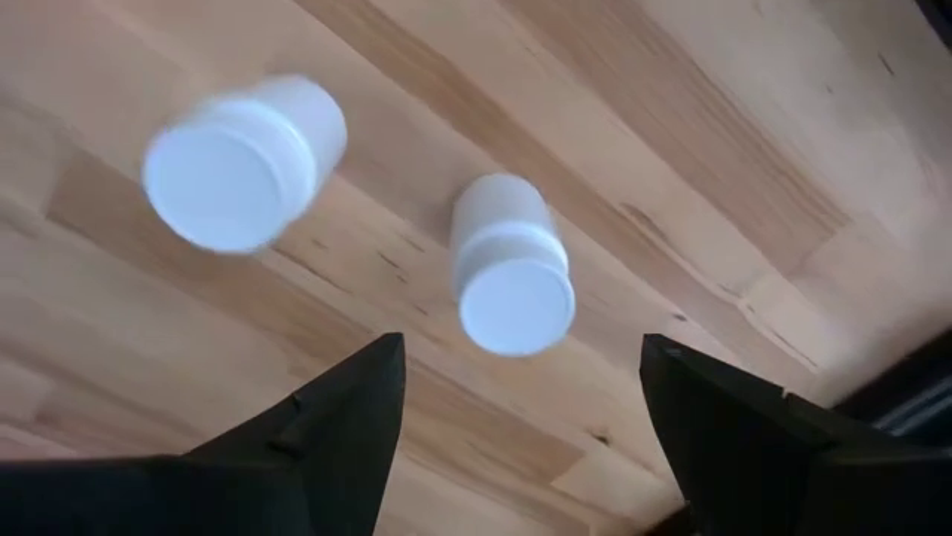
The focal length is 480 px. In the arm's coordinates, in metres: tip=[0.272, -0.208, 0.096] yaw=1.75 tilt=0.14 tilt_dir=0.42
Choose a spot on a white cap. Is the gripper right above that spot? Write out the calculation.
White cap: pixel (510, 267)
Spot straight below the gripper: (516, 276)
Gap right in the picture ≈ -0.002 m
Gap up in the picture ≈ 0.002 m
Picture right, in the arm's axes = (cos(yaw), sin(yaw)) = (cos(1.75), sin(1.75)) = (-0.178, 0.984)
Picture up, in the arm's axes = (-sin(yaw), cos(yaw)) = (-0.984, -0.178)
Move = gap right · picture right + gap up · picture up = -0.002 · (-0.178, 0.984) + 0.002 · (-0.984, -0.178) = (-0.002, -0.002) m
New position = tip + move = (0.272, -0.208) + (-0.002, -0.002) = (0.270, -0.210) m
Distance to move = √((-0.002)² + (-0.002)²) = 0.003 m
Lined up (within 0.02 m)? 0.003 < 0.02, so yes
